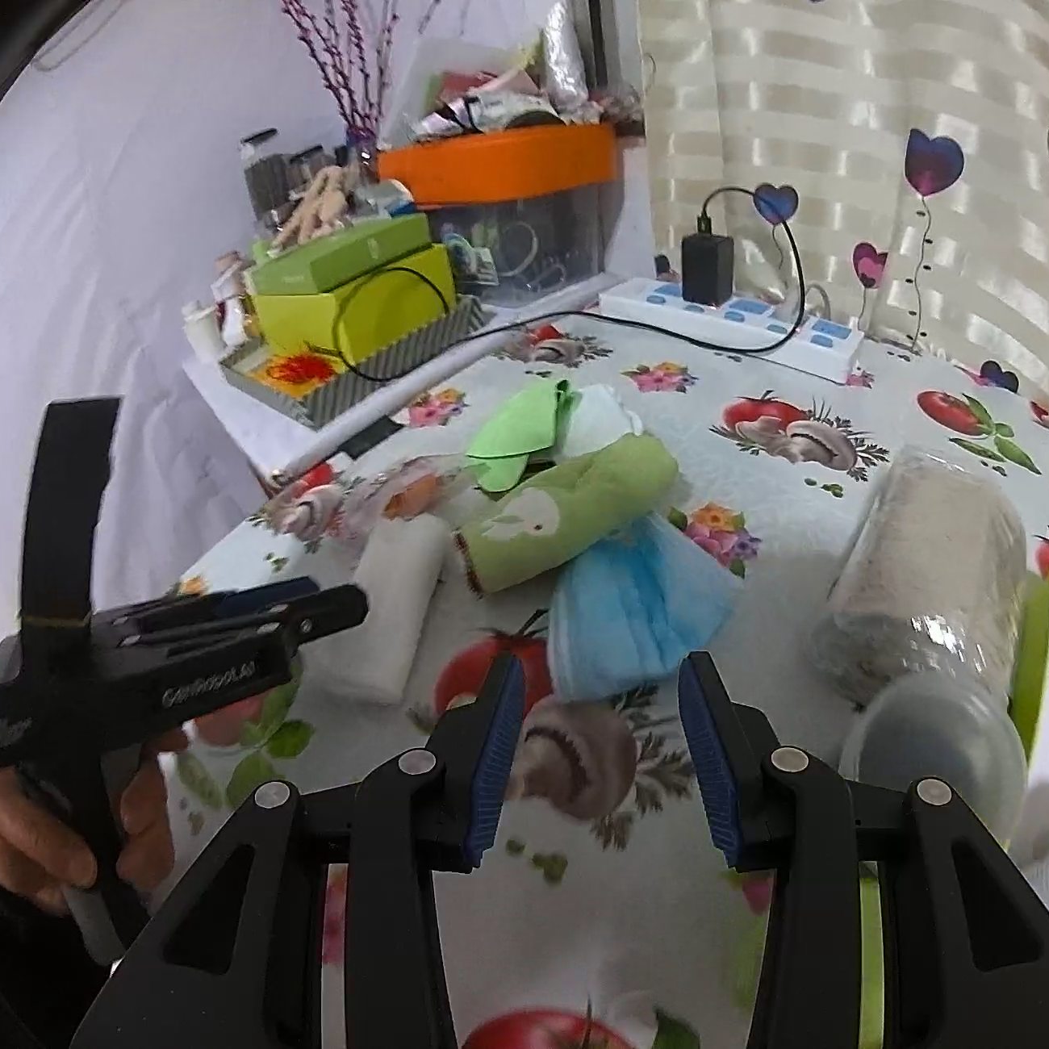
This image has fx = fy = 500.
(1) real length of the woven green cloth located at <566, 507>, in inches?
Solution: 4.2 in
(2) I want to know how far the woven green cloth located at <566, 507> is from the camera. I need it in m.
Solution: 0.222 m
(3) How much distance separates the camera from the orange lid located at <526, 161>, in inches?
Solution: 15.1 in
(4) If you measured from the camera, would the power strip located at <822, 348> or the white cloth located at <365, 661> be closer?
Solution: the white cloth
